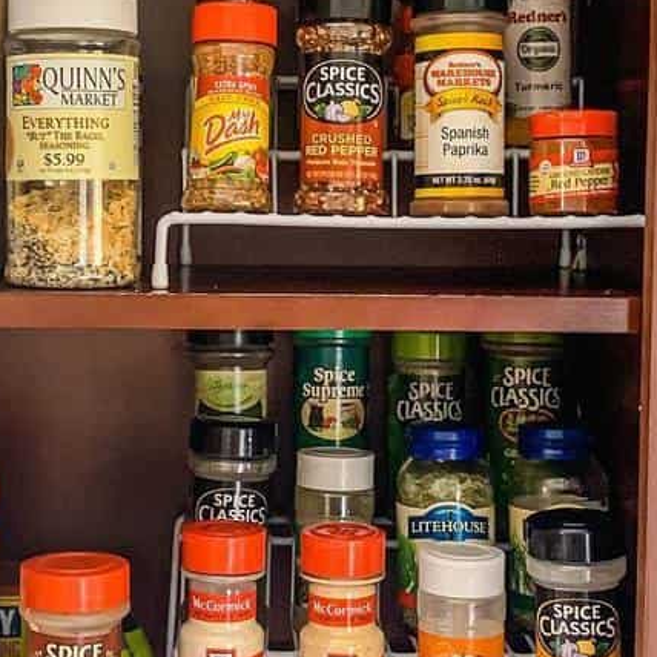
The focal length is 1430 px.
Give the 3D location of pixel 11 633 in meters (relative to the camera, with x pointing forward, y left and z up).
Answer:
(1.07, 0.24, -0.23)

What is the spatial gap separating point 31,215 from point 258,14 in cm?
21

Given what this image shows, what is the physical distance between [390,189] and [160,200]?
21 cm

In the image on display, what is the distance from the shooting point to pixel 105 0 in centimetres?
93

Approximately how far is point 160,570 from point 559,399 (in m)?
0.37

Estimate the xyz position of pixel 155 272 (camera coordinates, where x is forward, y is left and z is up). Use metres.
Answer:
(0.94, 0.11, 0.04)

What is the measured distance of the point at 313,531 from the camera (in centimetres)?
100

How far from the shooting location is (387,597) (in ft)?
3.87

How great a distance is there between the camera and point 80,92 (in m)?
0.92

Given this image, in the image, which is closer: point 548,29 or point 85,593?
point 85,593

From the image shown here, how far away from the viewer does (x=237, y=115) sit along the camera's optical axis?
38.5 inches

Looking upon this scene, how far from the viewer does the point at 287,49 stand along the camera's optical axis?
1.20 meters

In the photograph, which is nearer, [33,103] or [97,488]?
[33,103]

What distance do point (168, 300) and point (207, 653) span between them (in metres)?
0.25

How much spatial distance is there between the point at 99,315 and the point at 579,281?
0.42 meters

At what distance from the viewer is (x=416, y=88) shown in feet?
3.33

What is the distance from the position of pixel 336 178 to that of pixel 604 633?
35 centimetres

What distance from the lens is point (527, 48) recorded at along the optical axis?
42.3 inches

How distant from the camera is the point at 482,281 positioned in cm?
115

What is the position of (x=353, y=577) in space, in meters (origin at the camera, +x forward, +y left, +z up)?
(0.96, -0.02, -0.17)

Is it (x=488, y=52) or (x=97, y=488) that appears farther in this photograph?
(x=97, y=488)
